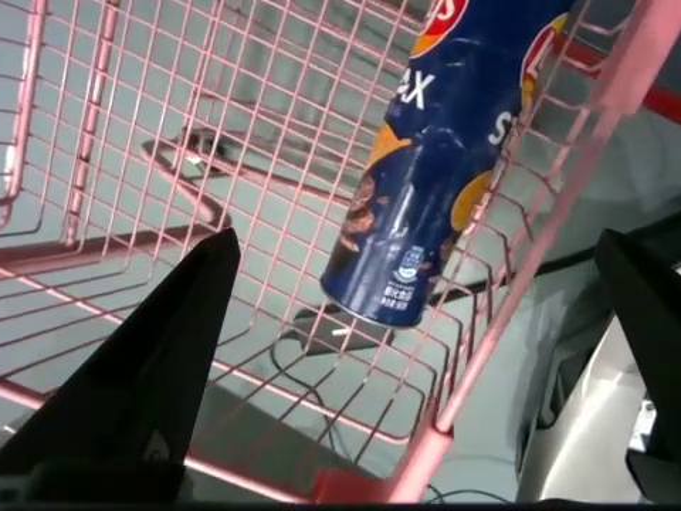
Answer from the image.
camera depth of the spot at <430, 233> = 0.248 m
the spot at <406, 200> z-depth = 0.246 m
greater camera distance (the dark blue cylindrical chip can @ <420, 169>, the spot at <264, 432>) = The spot at <264, 432>
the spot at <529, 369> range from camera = 0.945 m
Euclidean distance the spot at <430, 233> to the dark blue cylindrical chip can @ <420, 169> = 0.034 m
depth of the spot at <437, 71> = 0.232 m
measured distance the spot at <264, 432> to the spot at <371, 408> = 0.246 m
